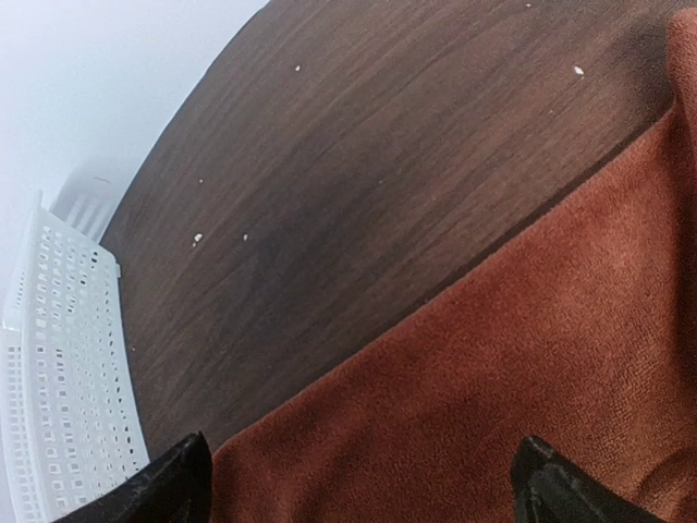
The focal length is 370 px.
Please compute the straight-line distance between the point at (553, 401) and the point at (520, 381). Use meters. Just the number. 0.014
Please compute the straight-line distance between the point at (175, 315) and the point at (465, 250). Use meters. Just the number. 0.206
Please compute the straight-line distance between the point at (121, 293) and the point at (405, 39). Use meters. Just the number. 0.327
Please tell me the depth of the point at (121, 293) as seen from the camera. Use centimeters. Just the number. 30.8
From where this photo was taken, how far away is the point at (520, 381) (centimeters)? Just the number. 11.6
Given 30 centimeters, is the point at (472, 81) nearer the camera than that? yes
